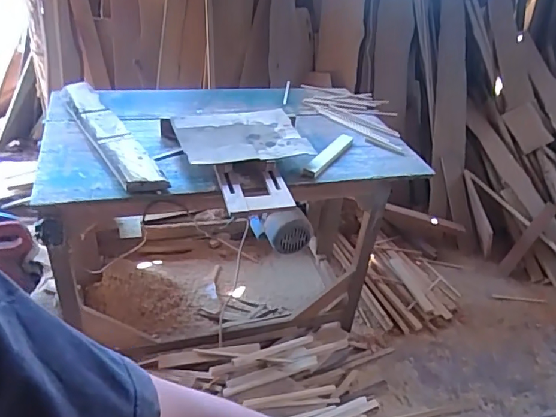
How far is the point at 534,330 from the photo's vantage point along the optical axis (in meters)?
1.988

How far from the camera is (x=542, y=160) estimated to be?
2.433 meters

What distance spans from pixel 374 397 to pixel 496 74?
6.026 feet

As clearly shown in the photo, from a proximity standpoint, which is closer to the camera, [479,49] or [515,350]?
[515,350]

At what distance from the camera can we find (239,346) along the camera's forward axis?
1668 mm

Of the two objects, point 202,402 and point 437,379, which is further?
point 437,379

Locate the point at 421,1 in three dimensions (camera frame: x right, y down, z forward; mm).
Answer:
(736, -1062, 2427)

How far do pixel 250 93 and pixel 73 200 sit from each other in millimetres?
888

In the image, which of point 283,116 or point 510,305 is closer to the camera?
point 283,116

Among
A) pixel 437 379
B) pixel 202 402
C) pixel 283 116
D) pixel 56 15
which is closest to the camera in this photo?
pixel 202 402

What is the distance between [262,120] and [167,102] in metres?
0.377

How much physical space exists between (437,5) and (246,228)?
156.0 cm

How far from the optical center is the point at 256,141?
147.2 centimetres

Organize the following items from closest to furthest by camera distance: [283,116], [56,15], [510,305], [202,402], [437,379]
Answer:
[202,402] < [283,116] < [437,379] < [510,305] < [56,15]

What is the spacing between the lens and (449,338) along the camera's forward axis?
1948mm

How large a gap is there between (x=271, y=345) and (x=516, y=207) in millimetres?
1476

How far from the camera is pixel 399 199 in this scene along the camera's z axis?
2.463 m

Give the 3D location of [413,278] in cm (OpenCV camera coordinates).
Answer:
(62.2, 32.3, 216.9)

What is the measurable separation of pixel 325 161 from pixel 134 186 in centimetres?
56.8

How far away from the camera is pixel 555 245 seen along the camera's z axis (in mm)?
2159

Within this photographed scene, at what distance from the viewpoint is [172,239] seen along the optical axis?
2.147m

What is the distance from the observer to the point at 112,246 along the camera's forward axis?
1.808m

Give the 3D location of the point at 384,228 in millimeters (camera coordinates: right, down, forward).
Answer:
(529, 99, 2339)
